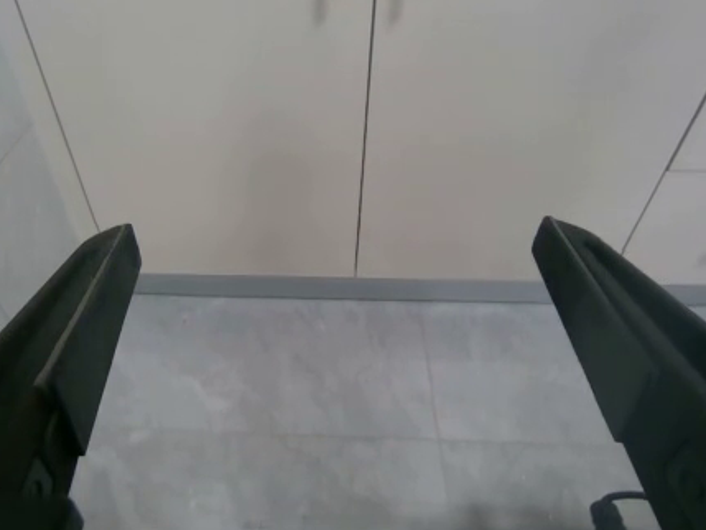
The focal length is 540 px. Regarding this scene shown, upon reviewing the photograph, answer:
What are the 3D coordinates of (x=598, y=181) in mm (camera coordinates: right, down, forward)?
(353, -120, 809)

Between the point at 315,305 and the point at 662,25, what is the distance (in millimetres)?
673

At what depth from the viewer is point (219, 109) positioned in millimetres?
688

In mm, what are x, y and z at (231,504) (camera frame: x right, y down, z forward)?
(-176, 345, 753)

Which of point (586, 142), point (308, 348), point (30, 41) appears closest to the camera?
point (30, 41)

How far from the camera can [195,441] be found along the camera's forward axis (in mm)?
813

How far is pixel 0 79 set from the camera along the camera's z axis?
1.958ft

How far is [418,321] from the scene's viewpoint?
1017 mm

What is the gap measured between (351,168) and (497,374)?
448 millimetres

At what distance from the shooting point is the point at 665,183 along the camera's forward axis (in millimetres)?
824

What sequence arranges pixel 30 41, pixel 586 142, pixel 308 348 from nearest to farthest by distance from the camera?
pixel 30 41
pixel 586 142
pixel 308 348

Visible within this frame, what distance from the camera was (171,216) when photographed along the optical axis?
0.81 metres

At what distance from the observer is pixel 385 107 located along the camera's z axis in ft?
2.31

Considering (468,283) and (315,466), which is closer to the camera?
(315,466)

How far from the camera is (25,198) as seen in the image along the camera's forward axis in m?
0.66

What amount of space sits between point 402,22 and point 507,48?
13.3 cm

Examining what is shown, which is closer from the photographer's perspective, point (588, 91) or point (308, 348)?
point (588, 91)

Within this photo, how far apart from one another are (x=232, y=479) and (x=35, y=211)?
476mm

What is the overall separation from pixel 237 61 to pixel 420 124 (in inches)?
9.88

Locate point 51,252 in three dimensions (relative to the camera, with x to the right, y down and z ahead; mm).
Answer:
(-436, -18, 733)

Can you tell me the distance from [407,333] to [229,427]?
0.36 meters

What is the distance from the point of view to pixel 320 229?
0.85m

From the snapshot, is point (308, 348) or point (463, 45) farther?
point (308, 348)
